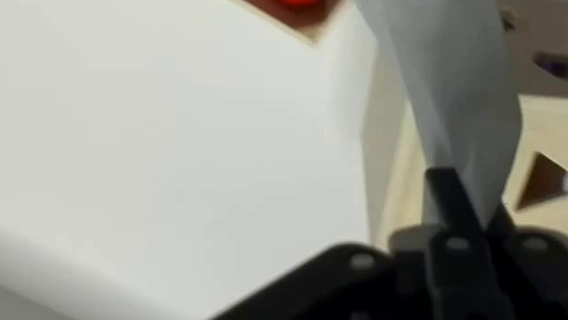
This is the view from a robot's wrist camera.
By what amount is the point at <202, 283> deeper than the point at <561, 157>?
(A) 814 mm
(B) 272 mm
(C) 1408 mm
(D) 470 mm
B
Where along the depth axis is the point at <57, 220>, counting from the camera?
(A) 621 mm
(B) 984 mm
A
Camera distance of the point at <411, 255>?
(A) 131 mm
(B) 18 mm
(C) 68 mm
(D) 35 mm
A
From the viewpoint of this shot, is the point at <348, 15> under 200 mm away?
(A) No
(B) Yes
A
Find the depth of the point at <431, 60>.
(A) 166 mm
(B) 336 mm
A
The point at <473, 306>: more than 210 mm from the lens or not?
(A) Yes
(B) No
B
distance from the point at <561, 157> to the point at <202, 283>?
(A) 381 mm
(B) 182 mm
A
